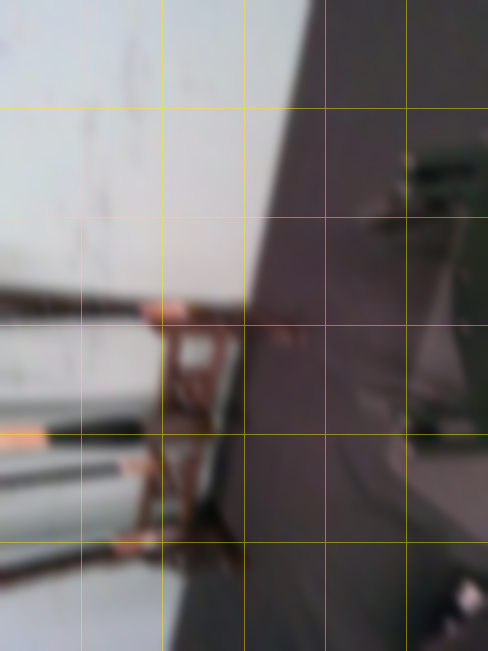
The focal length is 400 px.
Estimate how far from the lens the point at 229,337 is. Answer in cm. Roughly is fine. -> 36
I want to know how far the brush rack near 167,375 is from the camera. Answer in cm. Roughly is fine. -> 35
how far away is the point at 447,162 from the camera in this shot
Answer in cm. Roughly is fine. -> 12
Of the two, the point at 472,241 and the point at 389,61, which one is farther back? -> point at 389,61
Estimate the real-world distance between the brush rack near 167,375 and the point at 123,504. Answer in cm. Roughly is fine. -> 20
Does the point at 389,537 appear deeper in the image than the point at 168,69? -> nope
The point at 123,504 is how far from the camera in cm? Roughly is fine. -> 45
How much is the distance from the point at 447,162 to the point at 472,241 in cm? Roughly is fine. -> 3
